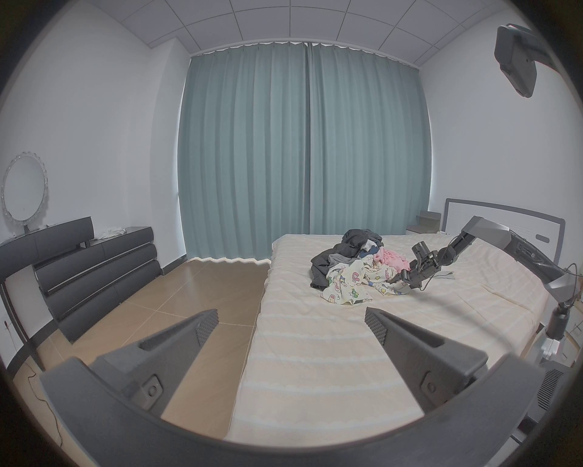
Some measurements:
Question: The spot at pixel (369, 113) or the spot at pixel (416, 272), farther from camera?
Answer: The spot at pixel (369, 113) is further away.

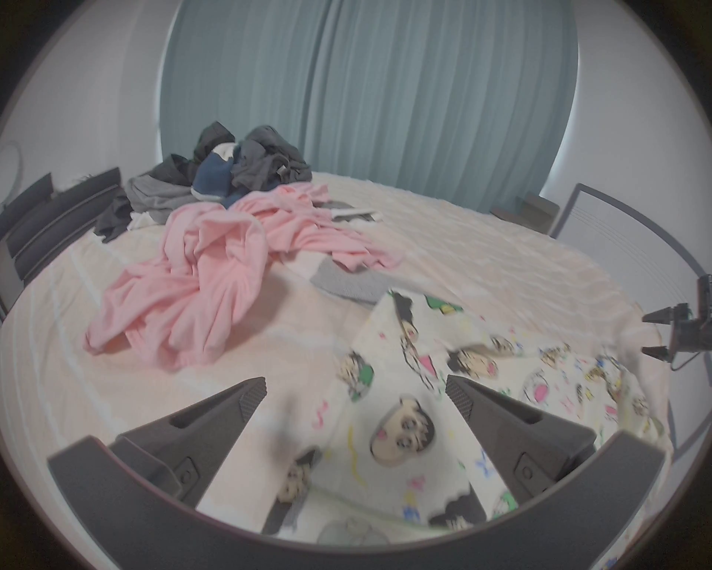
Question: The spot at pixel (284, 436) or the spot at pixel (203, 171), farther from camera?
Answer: The spot at pixel (203, 171) is further away.

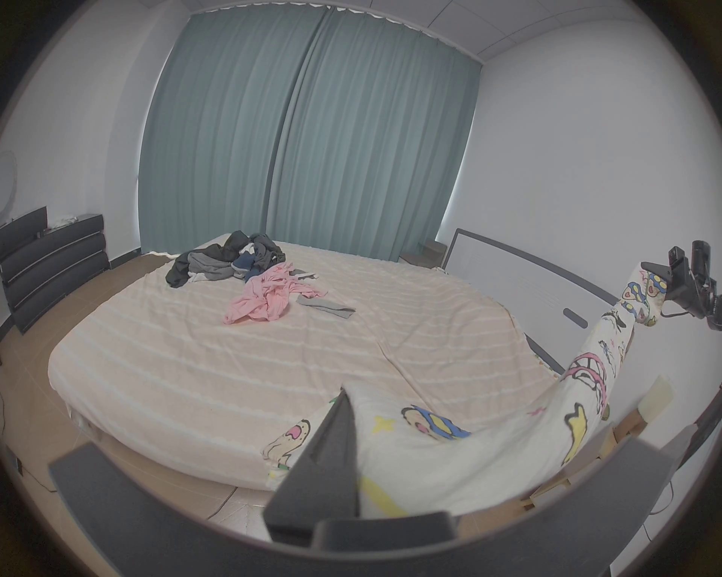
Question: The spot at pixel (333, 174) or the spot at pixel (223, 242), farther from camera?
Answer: The spot at pixel (333, 174) is further away.

